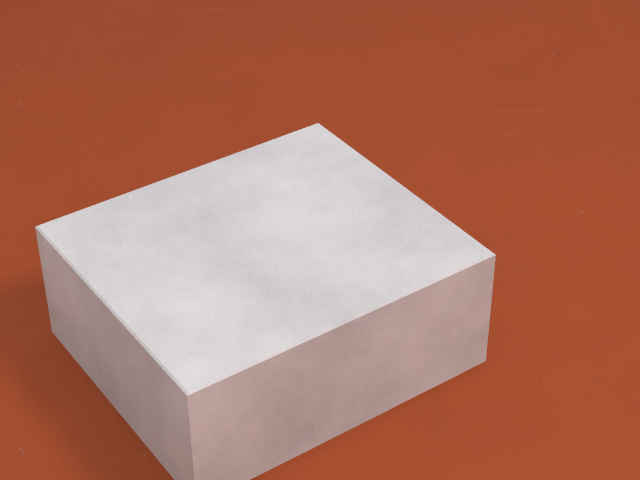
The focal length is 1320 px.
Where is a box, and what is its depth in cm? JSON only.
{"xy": [264, 302], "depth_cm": 47.1}
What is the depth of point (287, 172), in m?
0.539
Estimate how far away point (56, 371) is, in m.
0.523
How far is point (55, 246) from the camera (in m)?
0.499
